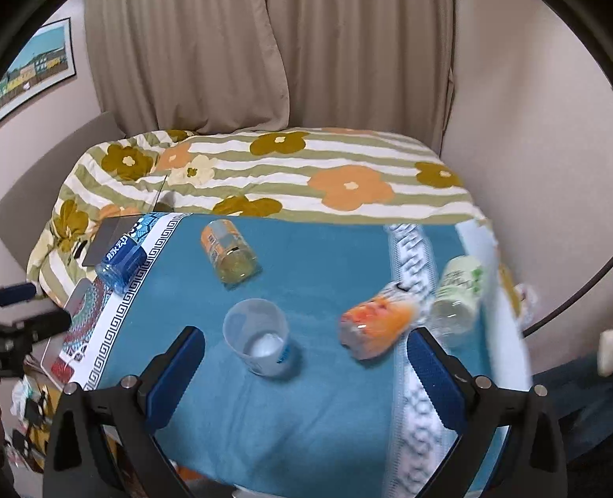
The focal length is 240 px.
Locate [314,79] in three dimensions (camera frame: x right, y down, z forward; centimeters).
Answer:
(4.6, -93.3, 109.7)

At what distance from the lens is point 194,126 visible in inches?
52.98

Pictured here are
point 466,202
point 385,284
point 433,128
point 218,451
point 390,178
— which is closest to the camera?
point 218,451

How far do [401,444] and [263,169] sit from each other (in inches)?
36.53

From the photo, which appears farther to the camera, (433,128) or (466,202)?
(433,128)

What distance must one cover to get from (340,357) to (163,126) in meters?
1.679

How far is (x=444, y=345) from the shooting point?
25.0 centimetres

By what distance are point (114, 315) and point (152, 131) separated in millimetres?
1402

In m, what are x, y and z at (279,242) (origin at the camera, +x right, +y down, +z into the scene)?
(-0.042, -0.010, 0.381)

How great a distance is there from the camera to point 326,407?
0.701 ft

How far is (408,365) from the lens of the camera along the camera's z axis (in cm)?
23.9

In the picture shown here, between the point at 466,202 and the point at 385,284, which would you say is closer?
the point at 385,284

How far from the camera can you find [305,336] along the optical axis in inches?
10.76

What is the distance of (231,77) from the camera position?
103.7cm

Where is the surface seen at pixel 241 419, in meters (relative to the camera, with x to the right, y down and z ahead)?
(-0.069, 0.179, 0.204)

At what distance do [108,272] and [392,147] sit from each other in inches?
44.59

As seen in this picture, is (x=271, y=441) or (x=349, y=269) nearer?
(x=271, y=441)

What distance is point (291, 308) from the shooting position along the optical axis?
0.985ft

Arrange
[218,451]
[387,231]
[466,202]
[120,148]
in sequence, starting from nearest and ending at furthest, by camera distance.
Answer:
[218,451], [387,231], [466,202], [120,148]

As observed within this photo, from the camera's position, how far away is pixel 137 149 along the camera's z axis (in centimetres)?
105.9

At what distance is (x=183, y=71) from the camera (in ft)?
3.296

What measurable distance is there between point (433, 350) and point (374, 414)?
180 mm

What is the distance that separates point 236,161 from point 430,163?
2.764ft
